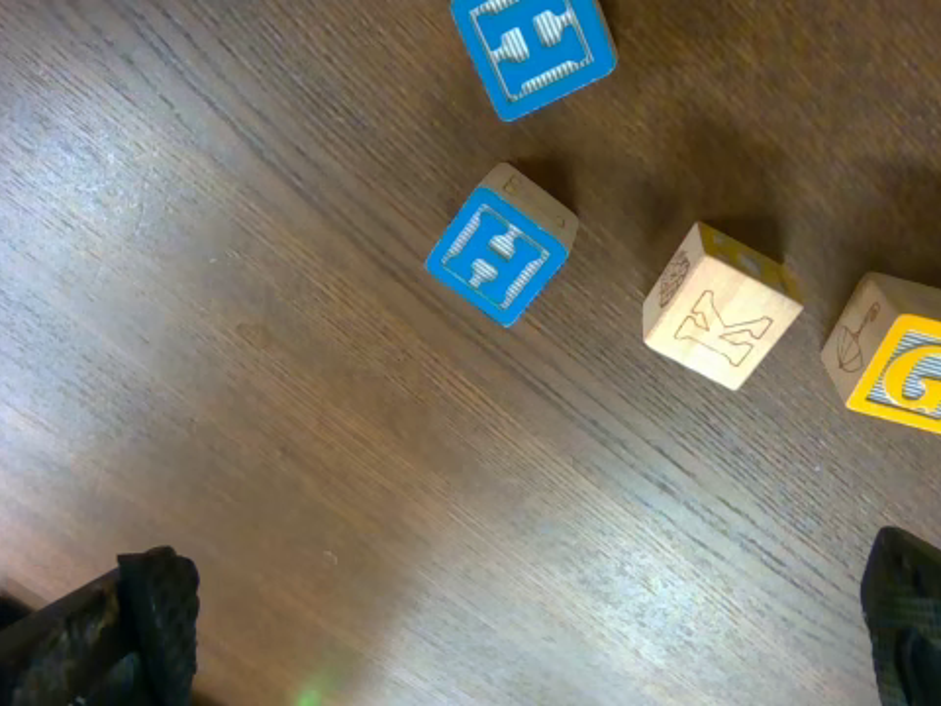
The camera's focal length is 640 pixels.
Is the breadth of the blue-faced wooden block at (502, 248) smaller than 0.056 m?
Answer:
yes
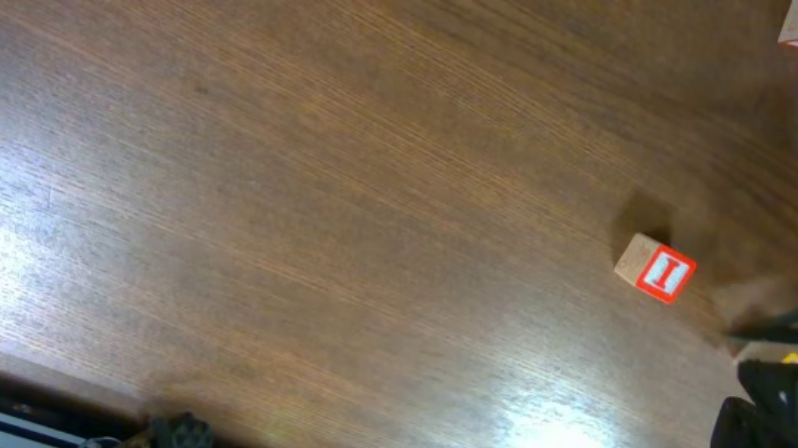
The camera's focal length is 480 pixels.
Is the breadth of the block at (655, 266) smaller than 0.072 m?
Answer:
yes
